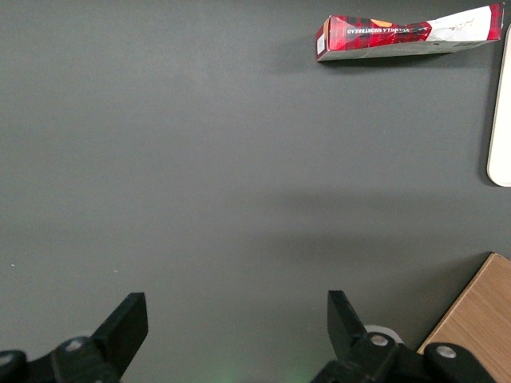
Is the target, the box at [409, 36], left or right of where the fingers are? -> right
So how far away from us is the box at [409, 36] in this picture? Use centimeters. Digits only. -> 37.3
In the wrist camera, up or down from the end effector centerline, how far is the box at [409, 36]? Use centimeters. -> 20.8 up
